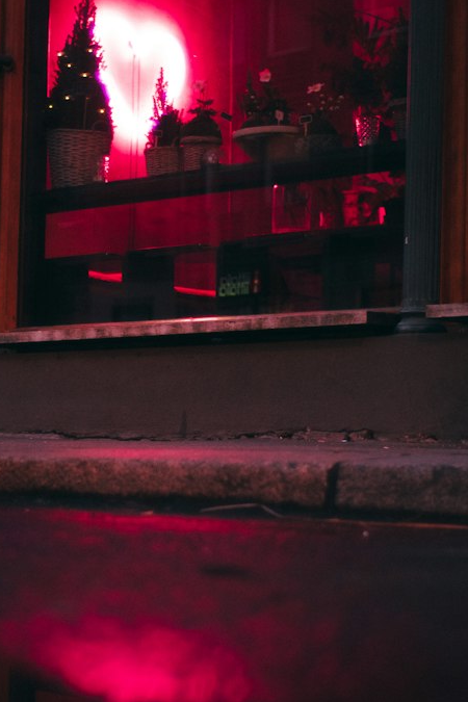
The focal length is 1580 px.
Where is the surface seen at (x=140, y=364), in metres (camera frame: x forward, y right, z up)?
(7.90, -0.47, -0.07)

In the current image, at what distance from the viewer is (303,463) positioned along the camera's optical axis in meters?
4.70

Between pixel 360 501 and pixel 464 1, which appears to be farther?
pixel 464 1

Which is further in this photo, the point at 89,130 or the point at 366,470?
the point at 89,130

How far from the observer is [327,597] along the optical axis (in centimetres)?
295

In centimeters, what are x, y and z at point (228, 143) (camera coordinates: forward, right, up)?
(865, -3, 112)

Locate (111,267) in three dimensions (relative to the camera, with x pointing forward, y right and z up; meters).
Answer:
(8.80, -0.68, 0.46)

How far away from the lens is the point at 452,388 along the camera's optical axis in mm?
6725

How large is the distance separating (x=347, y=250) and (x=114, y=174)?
6.15 ft

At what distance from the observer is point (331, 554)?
361 centimetres

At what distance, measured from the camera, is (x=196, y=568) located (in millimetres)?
3340

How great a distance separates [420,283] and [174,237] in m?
1.96

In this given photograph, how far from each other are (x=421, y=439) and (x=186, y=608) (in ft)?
13.2

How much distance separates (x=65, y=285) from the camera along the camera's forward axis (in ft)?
29.4

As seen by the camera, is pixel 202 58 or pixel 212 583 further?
pixel 202 58

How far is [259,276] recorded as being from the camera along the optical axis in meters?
8.10

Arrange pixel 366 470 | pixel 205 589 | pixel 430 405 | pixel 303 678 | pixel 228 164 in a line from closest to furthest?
1. pixel 303 678
2. pixel 205 589
3. pixel 366 470
4. pixel 430 405
5. pixel 228 164

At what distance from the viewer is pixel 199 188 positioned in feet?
28.5

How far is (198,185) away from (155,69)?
0.86m

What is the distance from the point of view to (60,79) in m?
9.34

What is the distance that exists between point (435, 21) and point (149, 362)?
2.11m

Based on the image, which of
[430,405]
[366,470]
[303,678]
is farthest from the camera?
[430,405]

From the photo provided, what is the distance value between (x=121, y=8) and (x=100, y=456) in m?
4.77
